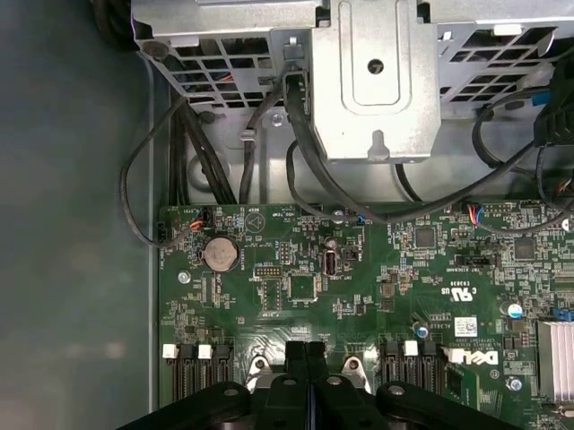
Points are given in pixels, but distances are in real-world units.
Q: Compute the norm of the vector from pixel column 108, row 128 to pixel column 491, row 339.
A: 24.0 cm.
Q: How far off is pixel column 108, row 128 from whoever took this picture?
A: 17.1 cm.
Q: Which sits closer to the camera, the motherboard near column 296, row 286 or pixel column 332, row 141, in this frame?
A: Pixel column 332, row 141.
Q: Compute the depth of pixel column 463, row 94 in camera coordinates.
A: 20.9 cm.
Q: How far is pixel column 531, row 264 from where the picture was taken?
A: 20.8 cm.
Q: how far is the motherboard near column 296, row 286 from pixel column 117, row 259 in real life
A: 10.0 cm.
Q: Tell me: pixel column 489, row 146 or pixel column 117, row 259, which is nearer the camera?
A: Pixel column 117, row 259.
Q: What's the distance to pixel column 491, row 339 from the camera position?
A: 20.7 cm.
